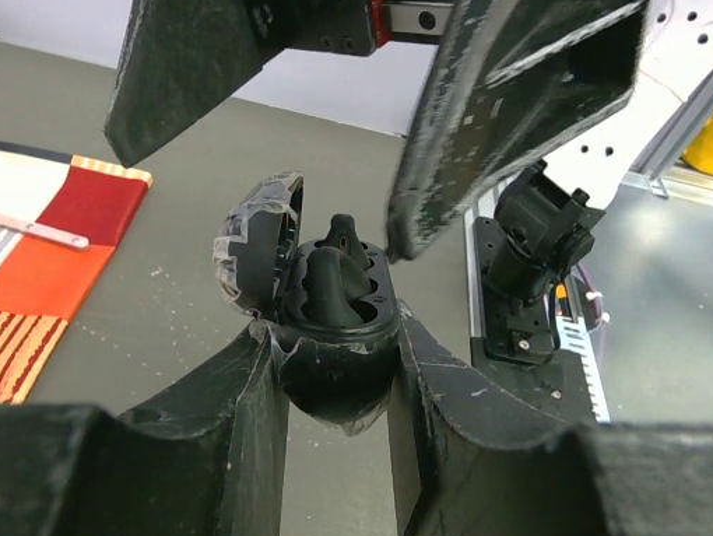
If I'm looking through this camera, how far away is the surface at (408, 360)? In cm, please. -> About 10.2 centimetres.
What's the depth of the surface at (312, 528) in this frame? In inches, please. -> About 15.7 inches.
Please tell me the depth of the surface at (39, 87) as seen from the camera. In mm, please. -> About 654 millimetres.
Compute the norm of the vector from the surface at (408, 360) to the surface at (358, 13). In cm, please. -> About 11.8 centimetres.
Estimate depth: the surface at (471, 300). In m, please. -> About 0.582 metres.
